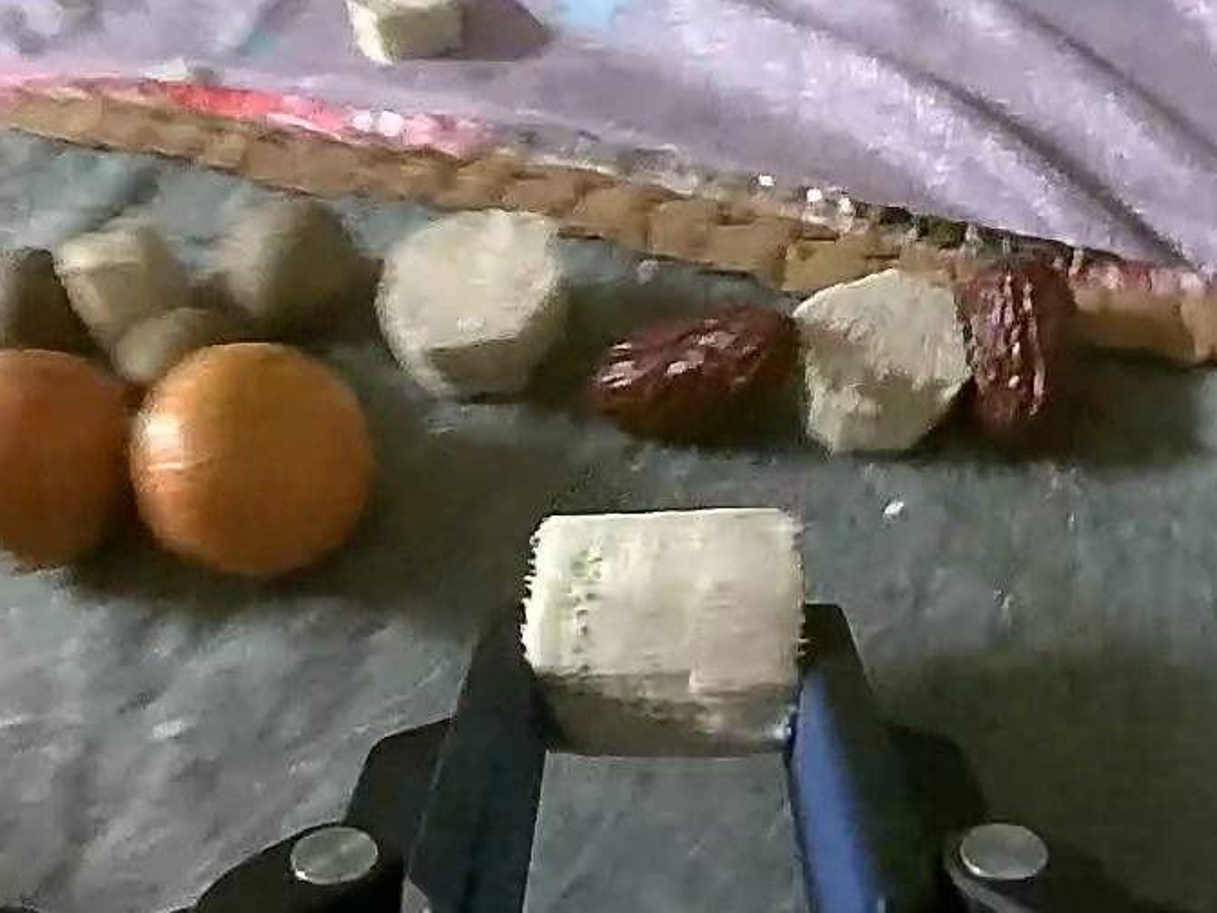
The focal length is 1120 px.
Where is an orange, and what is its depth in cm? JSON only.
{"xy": [253, 441], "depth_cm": 14.3}
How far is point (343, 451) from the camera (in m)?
0.15
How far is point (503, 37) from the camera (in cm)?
24.2
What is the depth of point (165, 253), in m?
0.18
